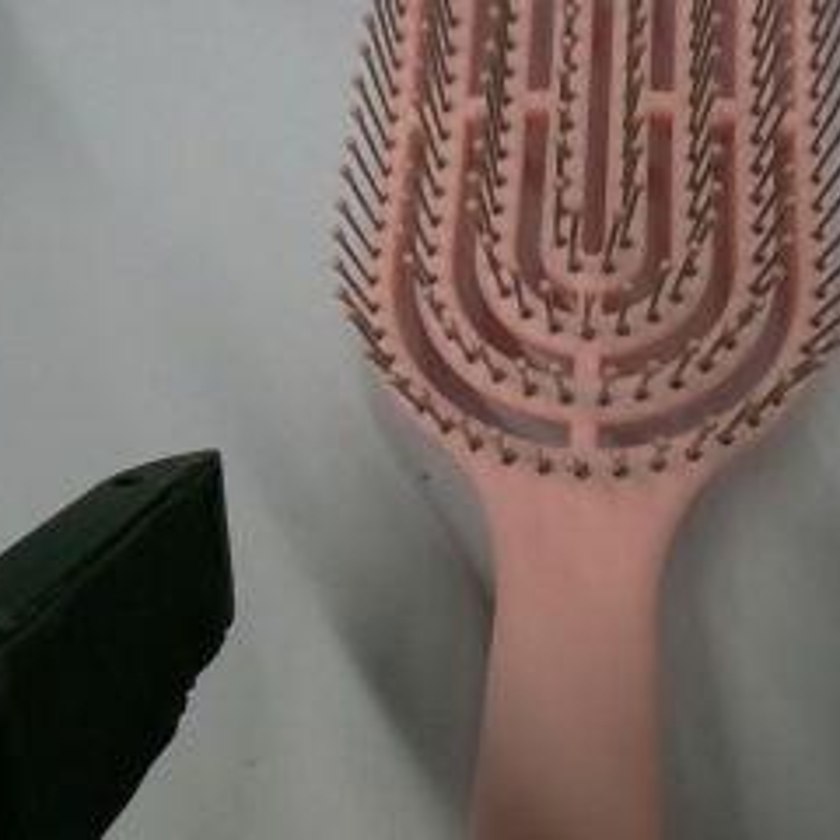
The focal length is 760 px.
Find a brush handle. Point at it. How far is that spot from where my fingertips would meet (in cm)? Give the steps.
Where the fingertips would meet: at (580, 464), depth ≈ 11.2 cm
Brush handle: at (568, 775), depth ≈ 8.7 cm
Forward = object depth − fingertip depth = 8.7 − 11.2 = -2.5 cm
Right of the fingertips ≈ -0.3 cm
Down from the fingertips ≈ 3.4 cm
Total distance = √(forward² + right² + down²) = √((-2.5)² + (-0.3)² + 3.4²) = 4.2 cm
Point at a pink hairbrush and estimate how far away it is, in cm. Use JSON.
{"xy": [600, 246], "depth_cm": 10.9}
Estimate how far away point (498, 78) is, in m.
0.117
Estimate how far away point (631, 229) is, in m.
0.109
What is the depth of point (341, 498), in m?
0.119
